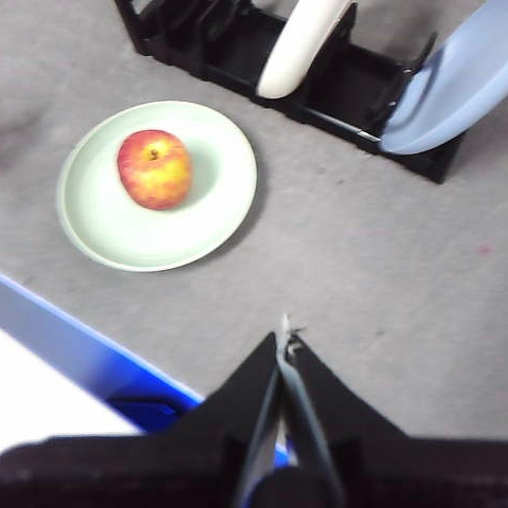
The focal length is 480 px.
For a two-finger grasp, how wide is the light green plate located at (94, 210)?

19.9 cm

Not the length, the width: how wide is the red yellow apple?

6.7 cm

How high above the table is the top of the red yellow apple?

6.8 cm

